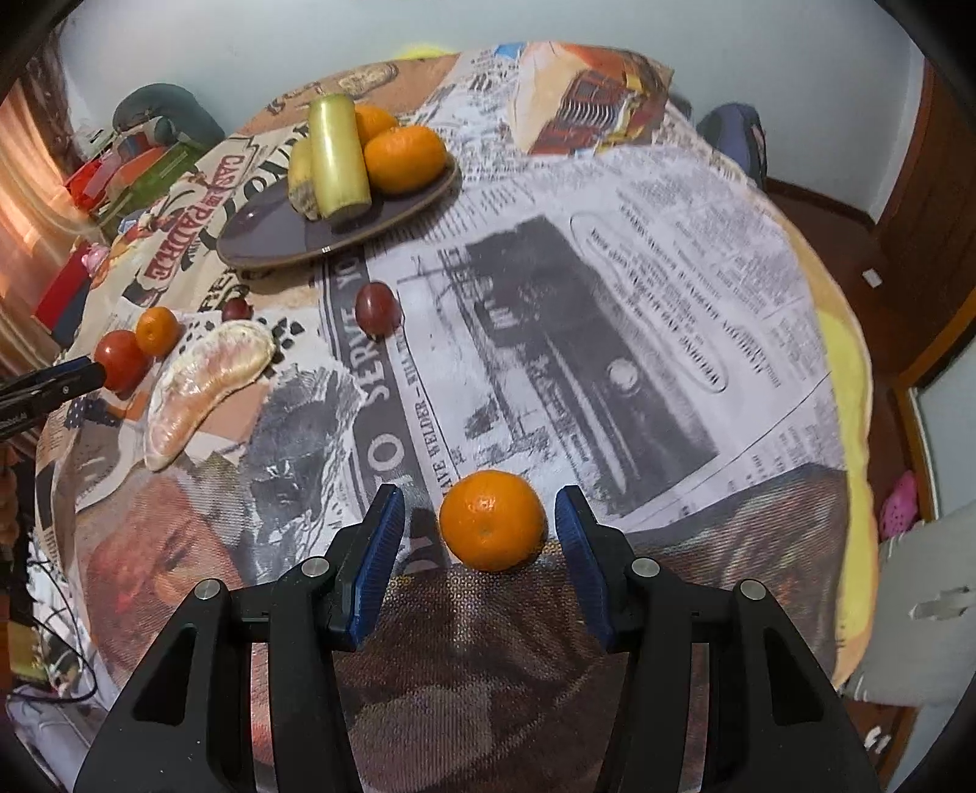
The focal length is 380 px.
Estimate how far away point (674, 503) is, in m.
0.12
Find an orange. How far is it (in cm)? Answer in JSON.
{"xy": [493, 518], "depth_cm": 11.1}
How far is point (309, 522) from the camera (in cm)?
14.0
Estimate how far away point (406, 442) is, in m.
0.15
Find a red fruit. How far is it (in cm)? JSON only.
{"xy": [377, 309], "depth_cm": 17.4}
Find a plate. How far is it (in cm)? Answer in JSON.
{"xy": [266, 235], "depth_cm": 24.3}
